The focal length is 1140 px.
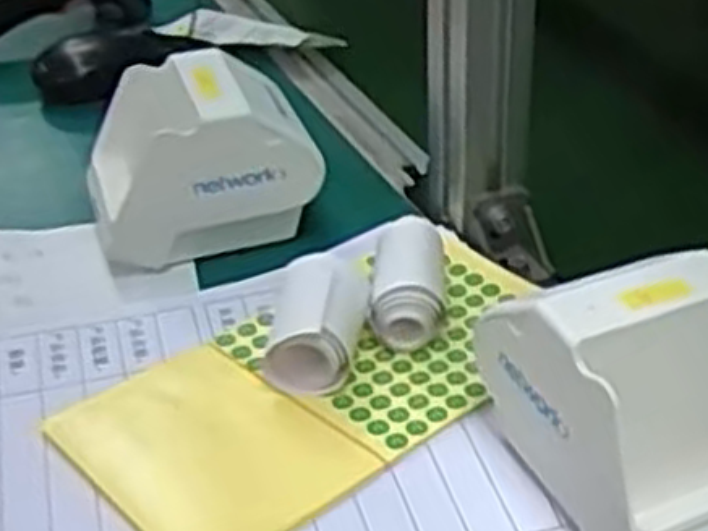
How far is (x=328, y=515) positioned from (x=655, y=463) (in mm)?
133

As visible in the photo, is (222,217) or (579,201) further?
(579,201)

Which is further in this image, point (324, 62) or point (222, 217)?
point (324, 62)

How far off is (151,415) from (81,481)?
0.048m

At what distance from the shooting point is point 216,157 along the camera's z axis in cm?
60.1

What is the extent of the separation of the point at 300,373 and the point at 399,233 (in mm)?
108

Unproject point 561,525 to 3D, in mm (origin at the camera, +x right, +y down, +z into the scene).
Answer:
(83, 105, 451)

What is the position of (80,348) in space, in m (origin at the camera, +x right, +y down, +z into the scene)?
(-0.132, 0.040, 0.557)

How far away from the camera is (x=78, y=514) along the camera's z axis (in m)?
0.468

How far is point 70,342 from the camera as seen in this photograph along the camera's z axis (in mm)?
559

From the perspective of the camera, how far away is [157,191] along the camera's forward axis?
60.6cm

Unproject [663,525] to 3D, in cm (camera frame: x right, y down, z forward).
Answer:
(12.0, 10.1, 43.3)

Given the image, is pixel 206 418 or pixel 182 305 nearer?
pixel 206 418

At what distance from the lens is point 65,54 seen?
0.819 m

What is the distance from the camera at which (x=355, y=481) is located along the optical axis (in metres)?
0.477

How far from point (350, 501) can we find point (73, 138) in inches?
16.19

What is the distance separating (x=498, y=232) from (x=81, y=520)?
0.915ft

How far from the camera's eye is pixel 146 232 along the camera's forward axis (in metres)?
0.618

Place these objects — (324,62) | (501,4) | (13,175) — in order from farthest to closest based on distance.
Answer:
(324,62) → (13,175) → (501,4)

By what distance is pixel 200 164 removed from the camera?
0.601 m

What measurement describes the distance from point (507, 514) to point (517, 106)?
0.785 ft

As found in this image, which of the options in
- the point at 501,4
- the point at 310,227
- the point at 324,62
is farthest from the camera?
the point at 324,62

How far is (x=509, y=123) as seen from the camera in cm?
60.8
